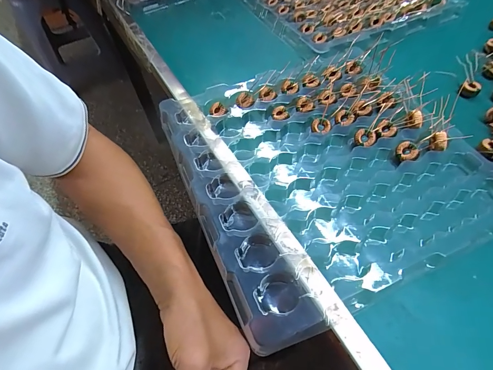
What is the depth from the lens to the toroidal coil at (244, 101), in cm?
36.0
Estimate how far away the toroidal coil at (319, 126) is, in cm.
33.3
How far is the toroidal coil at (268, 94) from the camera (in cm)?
36.3
